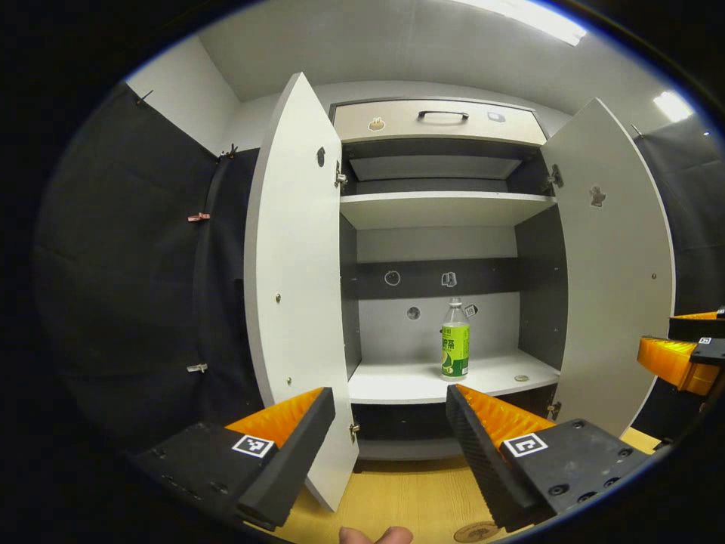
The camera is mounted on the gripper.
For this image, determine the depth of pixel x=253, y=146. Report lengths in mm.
1020 millimetres
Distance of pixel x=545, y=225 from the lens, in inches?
18.0 inches
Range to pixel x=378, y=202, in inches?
19.1 inches
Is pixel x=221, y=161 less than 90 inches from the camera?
Yes
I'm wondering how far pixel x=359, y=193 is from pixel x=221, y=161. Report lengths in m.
0.868 metres
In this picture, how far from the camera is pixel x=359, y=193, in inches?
27.8 inches
